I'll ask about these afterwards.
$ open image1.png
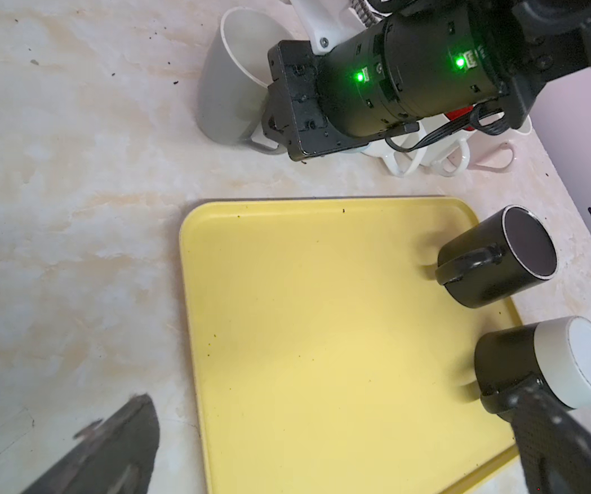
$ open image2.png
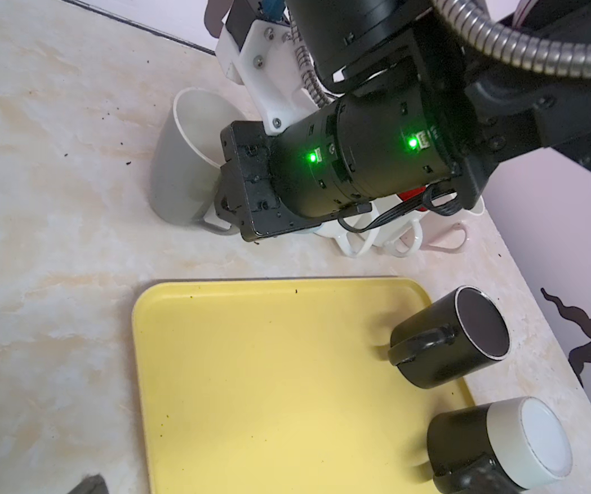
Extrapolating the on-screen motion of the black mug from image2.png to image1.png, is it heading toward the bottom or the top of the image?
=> the top
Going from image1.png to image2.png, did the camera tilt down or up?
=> up
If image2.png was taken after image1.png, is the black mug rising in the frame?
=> no
